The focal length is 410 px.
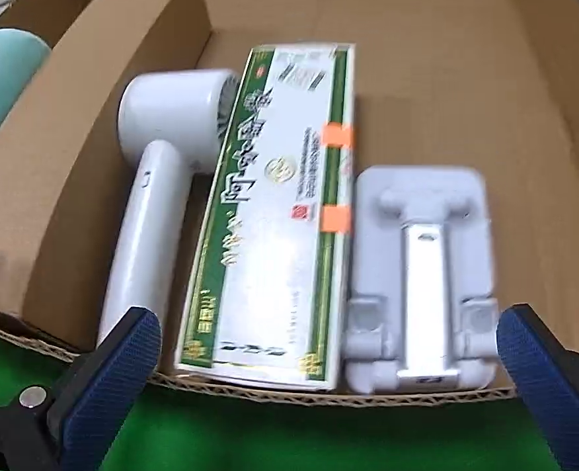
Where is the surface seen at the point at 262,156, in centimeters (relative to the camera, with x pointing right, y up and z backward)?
(-1.2, 3.4, -17.4)

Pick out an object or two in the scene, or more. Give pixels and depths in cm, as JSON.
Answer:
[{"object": "hair dryer", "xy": [158, 180], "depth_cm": 17.7}, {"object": "cardboard box", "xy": [578, 101], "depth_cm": 18.5}]

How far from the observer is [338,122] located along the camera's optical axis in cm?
17.7

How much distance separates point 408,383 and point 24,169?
18.6 centimetres

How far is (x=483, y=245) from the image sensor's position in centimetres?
16.0

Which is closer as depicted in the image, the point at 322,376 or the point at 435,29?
the point at 322,376

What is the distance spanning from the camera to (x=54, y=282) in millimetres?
149

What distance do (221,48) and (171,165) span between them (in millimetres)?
140

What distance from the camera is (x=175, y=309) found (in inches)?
7.05

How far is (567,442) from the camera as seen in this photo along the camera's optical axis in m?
0.061

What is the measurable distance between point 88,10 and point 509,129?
283mm

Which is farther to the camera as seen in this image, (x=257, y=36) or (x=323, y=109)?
(x=257, y=36)

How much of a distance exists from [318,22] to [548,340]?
10.58 inches

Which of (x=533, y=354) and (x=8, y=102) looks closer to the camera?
(x=533, y=354)

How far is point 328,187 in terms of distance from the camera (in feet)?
0.534

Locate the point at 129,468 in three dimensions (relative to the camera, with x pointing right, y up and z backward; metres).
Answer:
(-0.070, -0.101, -0.145)

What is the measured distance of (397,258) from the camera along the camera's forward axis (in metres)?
0.164

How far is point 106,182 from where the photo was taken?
182 millimetres
